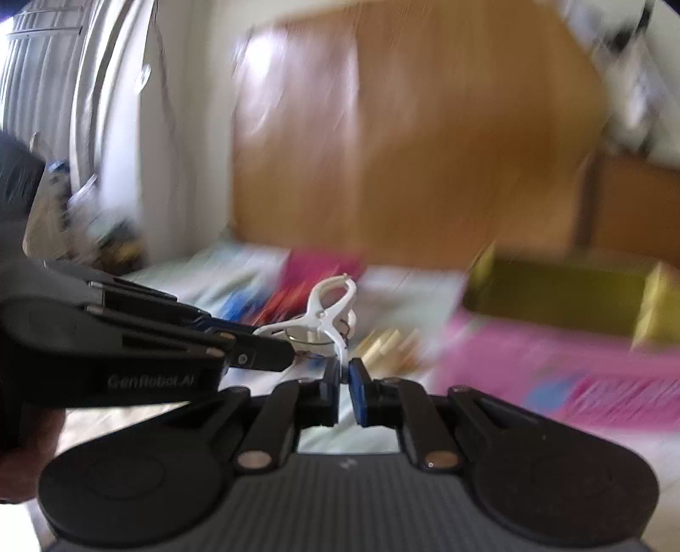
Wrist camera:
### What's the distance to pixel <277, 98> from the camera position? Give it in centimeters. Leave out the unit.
55.0

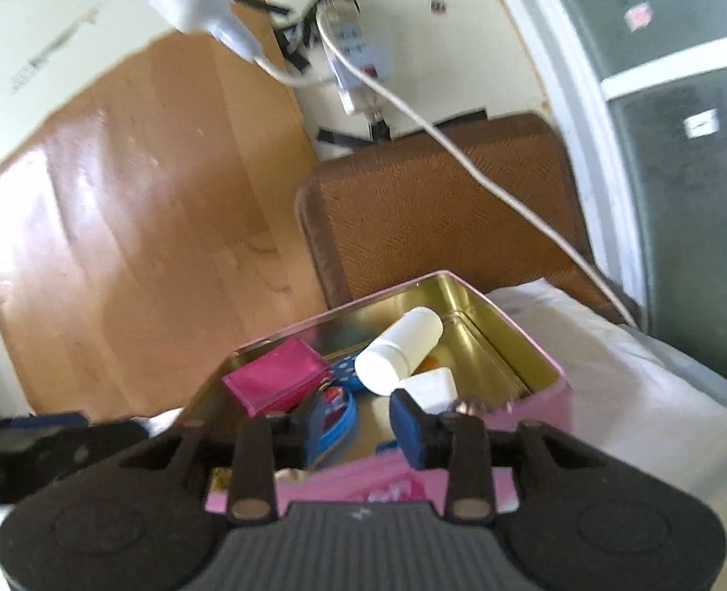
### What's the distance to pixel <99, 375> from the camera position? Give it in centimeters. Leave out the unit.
51.2

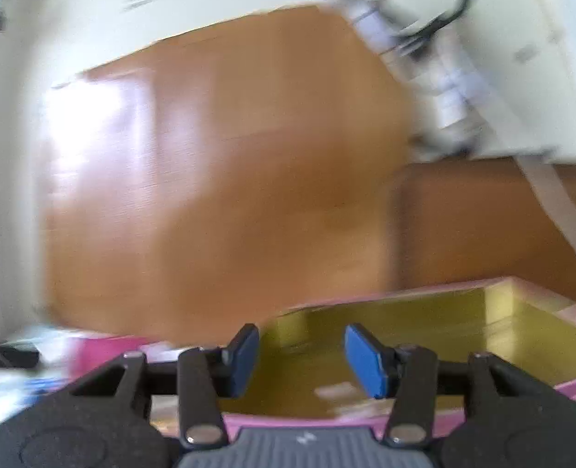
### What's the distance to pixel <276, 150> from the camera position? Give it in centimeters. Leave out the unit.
46.3

